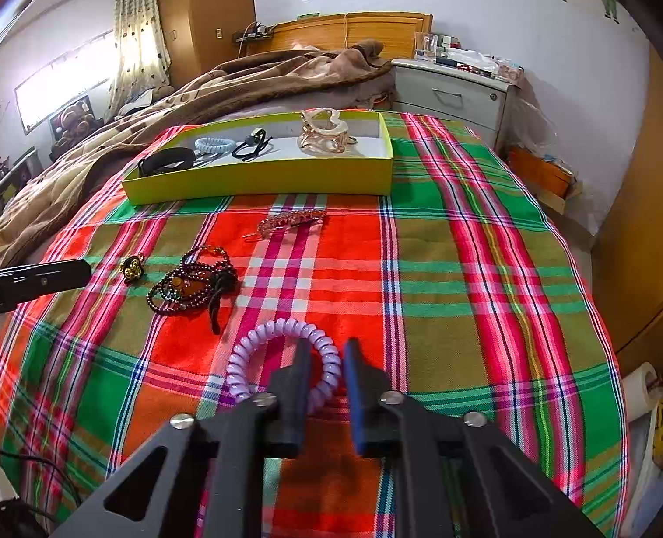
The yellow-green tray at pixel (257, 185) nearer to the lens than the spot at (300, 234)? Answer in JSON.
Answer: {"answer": false}
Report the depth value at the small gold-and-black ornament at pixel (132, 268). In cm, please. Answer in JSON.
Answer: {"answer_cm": 15.7}
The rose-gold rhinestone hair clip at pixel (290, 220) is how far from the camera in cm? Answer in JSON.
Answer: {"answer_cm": 19.0}
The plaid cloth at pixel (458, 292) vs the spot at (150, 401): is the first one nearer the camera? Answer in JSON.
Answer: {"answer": false}
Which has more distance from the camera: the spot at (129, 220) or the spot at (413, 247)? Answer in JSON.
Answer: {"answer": "spot at (129, 220)"}
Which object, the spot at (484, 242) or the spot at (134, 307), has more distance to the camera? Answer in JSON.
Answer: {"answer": "spot at (484, 242)"}
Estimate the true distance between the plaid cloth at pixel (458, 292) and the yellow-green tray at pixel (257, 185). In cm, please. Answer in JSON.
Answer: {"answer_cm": 17.4}
